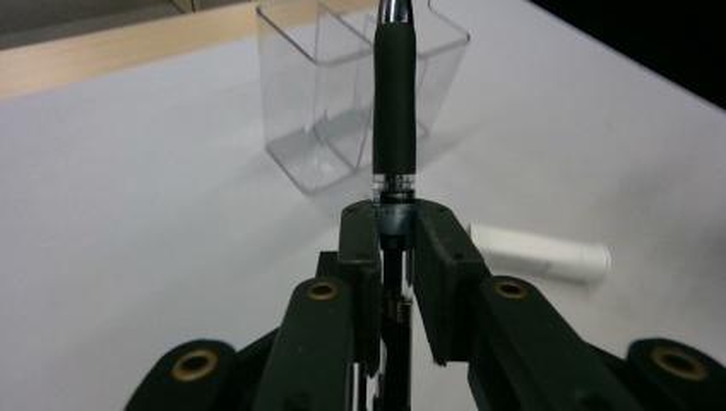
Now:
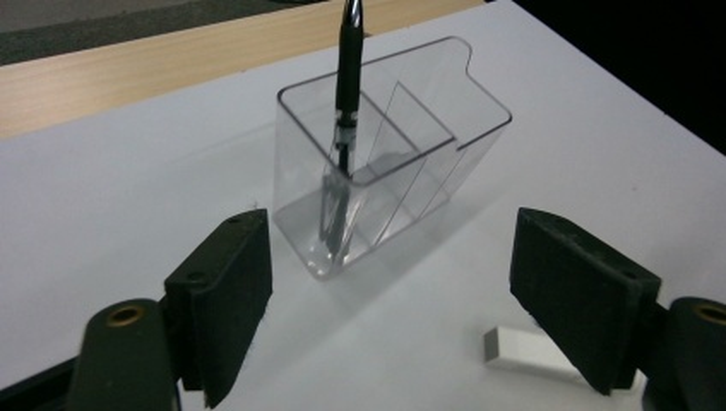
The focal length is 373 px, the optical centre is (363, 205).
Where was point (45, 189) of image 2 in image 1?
[65, 128]
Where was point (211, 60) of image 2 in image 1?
[209, 36]
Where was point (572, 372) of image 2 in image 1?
[542, 259]
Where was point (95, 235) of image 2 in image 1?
[108, 162]
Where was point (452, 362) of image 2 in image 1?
hidden
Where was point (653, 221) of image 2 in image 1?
[626, 152]
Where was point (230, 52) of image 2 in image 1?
[226, 29]
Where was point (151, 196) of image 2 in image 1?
[157, 133]
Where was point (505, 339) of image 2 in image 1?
[477, 234]
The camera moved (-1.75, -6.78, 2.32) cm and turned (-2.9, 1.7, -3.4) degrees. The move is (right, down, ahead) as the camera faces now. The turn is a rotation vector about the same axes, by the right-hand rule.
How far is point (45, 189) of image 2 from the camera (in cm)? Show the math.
In image 1: (65, 128)
Lens distortion: small
With the camera's turn undone = (65, 128) rotated by (2.9, -1.7, 3.4) degrees = (48, 87)
Disparity in y = 87 − 189 = -102 px
Pixels from centre = 87 − 205 = -118 px
Depth = (focal length × move down − pixels from centre × move ahead) ÷ disparity = (373 × (-6.78) − (-118) × 2.32) ÷ (-102) = (-2528.94 − (-273.76)) ÷ (-102) = -2255.18 ÷ (-102) = 22.1 cm
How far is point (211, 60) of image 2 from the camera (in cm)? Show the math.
In image 1: (209, 36)
Lens distortion: small
With the camera's turn undone = (209, 36) rotated by (2.9, -1.7, 3.4) degrees = (203, 1)
Disparity in y = 1 − 60 = -59 px
Pixels from centre = 1 − 205 = -204 px
Depth = (focal length × move down − pixels from centre × move ahead) ÷ disparity = (373 × (-6.78) − (-204) × 2.32) ÷ (-59) = (-2528.94 − (-473.28)) ÷ (-59) = -2055.66 ÷ (-59) = 34.8 cm
